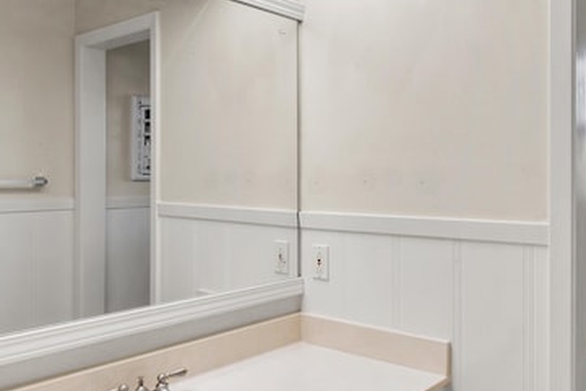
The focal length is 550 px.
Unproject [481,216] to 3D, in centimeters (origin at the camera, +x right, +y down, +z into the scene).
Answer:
(51, 6, 143)

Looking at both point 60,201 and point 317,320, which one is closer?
point 60,201

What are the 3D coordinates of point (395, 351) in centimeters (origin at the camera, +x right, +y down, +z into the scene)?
(30, 46, 160)

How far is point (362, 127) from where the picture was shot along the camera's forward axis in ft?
5.54

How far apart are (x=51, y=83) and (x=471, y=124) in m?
1.07

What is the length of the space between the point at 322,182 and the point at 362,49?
450mm

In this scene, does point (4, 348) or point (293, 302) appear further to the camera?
point (293, 302)

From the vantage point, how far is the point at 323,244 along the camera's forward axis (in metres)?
1.79

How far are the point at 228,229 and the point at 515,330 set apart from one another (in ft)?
2.94

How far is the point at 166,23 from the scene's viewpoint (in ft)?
5.07

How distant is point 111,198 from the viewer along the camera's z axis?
1.50 metres

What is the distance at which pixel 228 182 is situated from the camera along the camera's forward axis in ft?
5.79

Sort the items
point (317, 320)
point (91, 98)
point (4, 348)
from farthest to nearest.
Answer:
point (317, 320) → point (91, 98) → point (4, 348)

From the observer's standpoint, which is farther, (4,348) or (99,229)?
(99,229)

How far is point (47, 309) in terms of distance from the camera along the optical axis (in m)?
1.32

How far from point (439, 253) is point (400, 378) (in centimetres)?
36

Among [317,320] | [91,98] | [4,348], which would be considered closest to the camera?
[4,348]

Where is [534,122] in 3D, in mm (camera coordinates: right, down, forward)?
(612, -184, 1325)

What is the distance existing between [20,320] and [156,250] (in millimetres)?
396

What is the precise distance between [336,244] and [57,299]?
2.67 ft

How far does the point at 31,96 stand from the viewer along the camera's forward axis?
1.31 metres

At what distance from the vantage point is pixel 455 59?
1464 mm

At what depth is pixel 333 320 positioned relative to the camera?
176 centimetres
